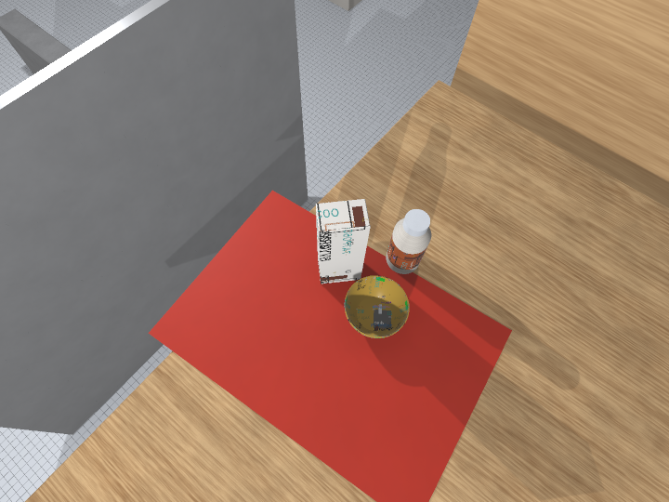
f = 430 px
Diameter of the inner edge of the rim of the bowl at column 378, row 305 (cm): 7.8
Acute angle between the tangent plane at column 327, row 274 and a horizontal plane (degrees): 90
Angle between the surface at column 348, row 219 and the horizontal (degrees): 0
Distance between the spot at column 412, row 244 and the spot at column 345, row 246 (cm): 8.6
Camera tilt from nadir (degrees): 26
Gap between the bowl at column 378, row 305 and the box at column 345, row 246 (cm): 1.1
